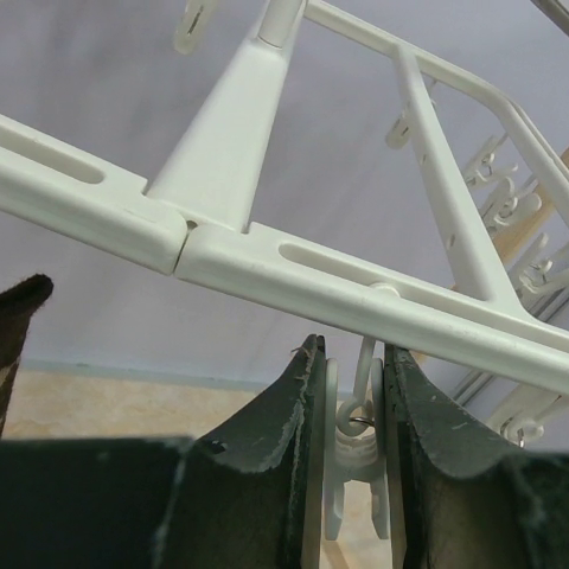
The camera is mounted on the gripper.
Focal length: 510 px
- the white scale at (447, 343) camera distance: Not in frame
